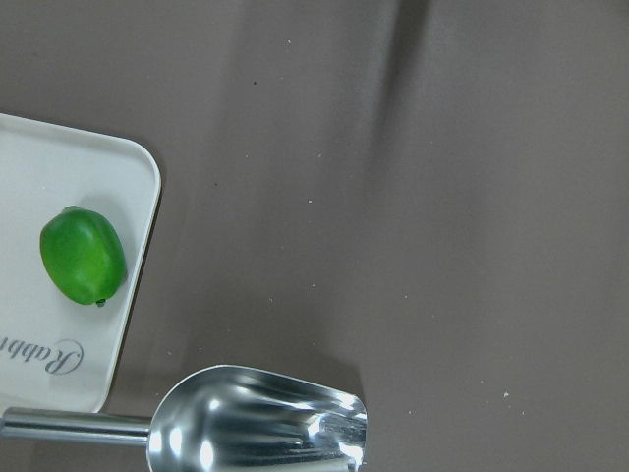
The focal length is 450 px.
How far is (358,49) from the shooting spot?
35.9cm

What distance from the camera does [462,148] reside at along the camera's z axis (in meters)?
0.347

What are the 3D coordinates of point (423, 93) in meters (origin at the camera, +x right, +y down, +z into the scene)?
(0.083, -0.109, 0.353)

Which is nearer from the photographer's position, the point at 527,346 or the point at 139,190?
the point at 527,346

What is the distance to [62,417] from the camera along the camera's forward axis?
0.959ft

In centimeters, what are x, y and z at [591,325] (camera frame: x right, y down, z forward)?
(20.1, 6.7, 33.1)

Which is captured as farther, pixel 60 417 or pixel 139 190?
pixel 139 190

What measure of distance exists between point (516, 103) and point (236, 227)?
0.235 meters

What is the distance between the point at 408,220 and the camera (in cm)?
34.4

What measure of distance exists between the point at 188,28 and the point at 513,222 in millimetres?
298

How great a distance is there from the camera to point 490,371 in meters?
0.330

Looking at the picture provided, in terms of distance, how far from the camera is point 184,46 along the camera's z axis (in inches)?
14.39

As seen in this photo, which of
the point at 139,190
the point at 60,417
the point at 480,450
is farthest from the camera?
the point at 139,190

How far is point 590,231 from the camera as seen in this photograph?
33.7cm

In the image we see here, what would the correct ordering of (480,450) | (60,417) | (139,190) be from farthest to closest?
(139,190) → (480,450) → (60,417)

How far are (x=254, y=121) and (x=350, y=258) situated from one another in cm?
13.1

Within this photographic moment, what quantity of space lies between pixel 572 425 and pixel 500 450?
5.5 cm

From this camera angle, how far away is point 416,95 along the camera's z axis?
0.353 m

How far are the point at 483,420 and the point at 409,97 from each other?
0.246 meters

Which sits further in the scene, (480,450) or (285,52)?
(285,52)

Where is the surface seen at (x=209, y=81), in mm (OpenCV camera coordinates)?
(-84, -122, 361)

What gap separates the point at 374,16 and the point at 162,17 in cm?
17.2

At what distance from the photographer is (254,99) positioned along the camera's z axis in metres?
0.358
